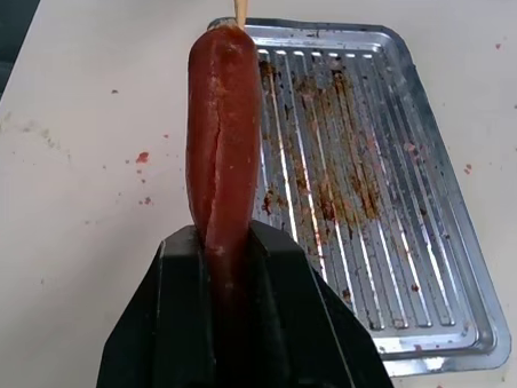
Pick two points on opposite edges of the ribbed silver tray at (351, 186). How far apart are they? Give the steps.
Real size ≈ 21.9 cm
Opposite edges: (294, 22), (416, 374)
Size in pixels = sqrt((416 - 294)^2 + (374 - 22)^2) = 373 px
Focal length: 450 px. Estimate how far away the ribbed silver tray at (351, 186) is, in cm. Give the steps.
Depth = focal length * real size / size in pixels = 450 * 21.9 / 373 = 26.4 cm
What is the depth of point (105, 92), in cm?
26.8
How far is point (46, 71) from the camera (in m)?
0.270
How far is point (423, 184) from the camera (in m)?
0.261
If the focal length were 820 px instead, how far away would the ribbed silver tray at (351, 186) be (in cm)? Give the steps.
Depth = focal length * real size / size in pixels = 820 * 21.9 / 373 = 48.1 cm
